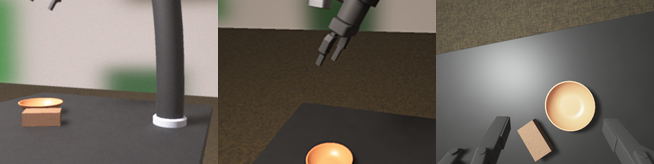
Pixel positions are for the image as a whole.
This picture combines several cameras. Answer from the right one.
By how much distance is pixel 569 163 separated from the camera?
0.423m

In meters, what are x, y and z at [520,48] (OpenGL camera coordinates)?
(-0.083, 0.112, -0.499)

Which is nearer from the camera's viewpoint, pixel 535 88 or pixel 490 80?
pixel 535 88

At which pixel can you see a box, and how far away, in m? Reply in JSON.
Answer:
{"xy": [535, 139], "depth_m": 0.414}

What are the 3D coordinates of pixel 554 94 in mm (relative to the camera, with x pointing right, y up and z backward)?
(29, -38, -441)

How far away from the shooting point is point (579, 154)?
0.421m

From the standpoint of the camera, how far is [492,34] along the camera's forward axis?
1266mm

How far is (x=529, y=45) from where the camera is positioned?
1.618 feet

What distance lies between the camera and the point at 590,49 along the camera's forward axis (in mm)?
451

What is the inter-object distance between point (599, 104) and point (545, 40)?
257mm

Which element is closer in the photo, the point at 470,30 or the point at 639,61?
the point at 639,61

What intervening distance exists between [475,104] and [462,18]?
46.54 inches

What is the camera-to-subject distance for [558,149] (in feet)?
1.424

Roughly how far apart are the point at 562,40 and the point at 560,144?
31.6 centimetres

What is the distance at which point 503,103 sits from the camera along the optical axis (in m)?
0.487

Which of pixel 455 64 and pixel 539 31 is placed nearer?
pixel 455 64

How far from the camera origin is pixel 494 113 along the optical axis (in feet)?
1.602

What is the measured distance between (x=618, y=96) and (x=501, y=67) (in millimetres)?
371

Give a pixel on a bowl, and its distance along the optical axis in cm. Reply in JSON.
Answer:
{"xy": [569, 106], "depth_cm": 43.9}
